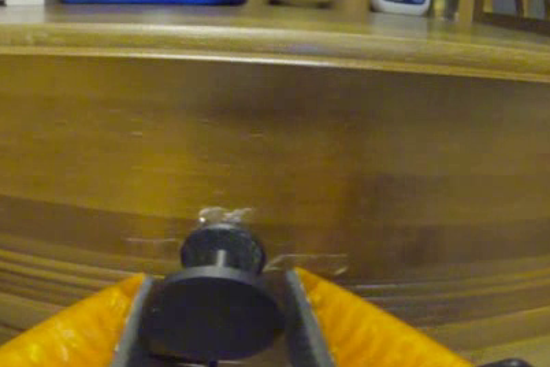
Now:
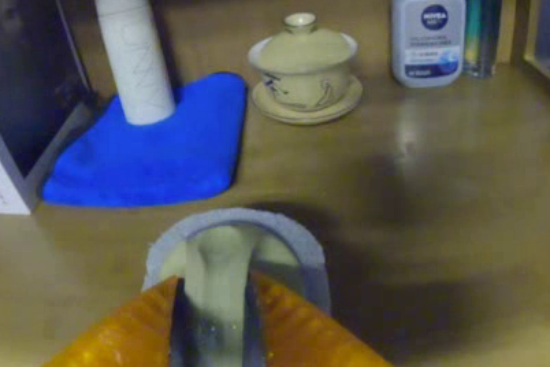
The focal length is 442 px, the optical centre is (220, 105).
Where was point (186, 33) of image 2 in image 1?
out of view
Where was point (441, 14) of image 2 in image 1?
out of view
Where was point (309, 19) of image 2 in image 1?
out of view
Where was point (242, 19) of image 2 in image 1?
out of view
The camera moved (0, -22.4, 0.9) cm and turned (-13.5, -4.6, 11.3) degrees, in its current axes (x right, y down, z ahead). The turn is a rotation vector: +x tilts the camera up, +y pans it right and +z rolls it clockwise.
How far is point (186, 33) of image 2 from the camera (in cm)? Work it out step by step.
Same point in image 1: out of view, so can't triangulate
Depth by eye: about 38.7 cm
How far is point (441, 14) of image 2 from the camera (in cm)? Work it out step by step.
Same point in image 1: out of view, so can't triangulate
Depth by eye: about 31.6 cm
